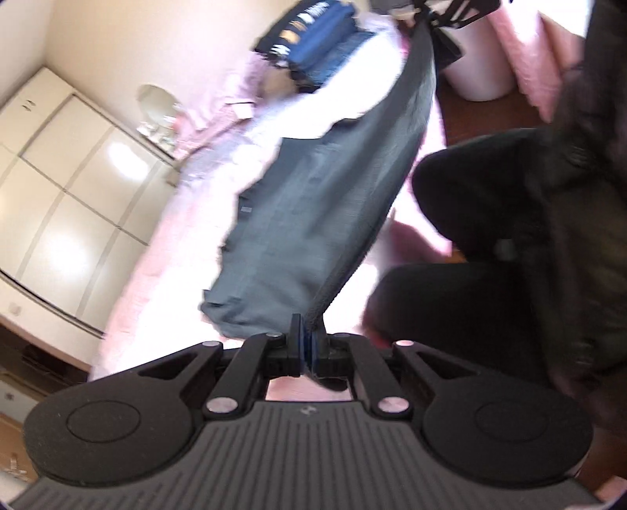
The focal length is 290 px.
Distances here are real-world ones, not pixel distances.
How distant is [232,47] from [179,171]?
43.65 inches

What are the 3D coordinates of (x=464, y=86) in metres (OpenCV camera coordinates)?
(0.720, -0.765, 1.026)

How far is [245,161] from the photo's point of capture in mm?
1016

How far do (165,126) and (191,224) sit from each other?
5.551ft

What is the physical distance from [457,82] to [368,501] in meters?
1.467

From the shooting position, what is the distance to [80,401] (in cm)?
5.0

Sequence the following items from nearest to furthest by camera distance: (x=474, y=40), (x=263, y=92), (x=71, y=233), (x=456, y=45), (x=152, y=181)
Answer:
(x=456, y=45) → (x=474, y=40) → (x=263, y=92) → (x=71, y=233) → (x=152, y=181)

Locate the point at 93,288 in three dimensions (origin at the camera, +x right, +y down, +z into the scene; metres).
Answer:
(-1.739, 0.275, 1.913)

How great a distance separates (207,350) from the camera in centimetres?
9.0

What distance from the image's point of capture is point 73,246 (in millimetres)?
1872

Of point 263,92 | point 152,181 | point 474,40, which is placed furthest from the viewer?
point 152,181

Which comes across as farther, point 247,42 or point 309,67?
point 247,42

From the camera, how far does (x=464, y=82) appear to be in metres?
1.005

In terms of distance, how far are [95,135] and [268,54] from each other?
2.396 meters

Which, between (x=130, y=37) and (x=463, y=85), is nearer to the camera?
(x=463, y=85)

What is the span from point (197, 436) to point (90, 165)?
2.974 meters

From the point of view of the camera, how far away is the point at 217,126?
1358 millimetres

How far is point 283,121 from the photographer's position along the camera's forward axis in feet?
3.114

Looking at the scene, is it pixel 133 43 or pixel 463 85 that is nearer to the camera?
pixel 463 85

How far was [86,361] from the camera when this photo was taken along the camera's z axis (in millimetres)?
1680

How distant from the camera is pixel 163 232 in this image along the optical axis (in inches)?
55.65

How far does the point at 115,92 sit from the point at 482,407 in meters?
3.091

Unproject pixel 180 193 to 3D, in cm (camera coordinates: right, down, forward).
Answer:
(-73.3, -35.9, 157.4)
